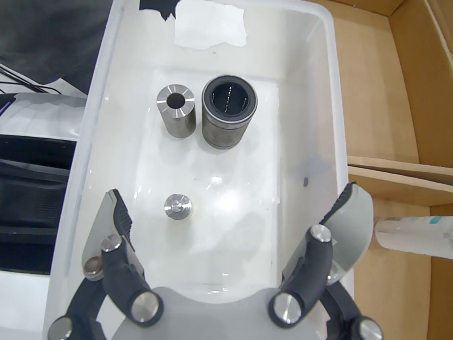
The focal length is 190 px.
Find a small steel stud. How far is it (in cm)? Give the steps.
Position in the image: (179, 207)
Endpoints: (164, 207), (191, 207)
Span in the image = 191 − 164 = 27 px
Physical span ≈ 2.5 cm
Depth = focal length × physical span ÷ span in the image = 190 × 2.5 ÷ 27 = 17.6 cm
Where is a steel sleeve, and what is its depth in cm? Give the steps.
Position in the image: (175, 109)
Endpoints: (169, 85), (189, 135)
Span in the image = √((189 − 169)² + (135 − 85)²) = 54 px
Physical span ≈ 5.7 cm
Depth = focal length × physical span ÷ span in the image = 190 × 5.7 ÷ 54 = 20.1 cm
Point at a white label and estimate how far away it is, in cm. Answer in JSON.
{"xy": [210, 24], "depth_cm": 18.8}
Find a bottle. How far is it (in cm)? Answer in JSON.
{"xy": [425, 239], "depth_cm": 16.9}
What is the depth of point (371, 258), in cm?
22.6
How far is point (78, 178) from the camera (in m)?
0.122
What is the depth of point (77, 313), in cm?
7.0
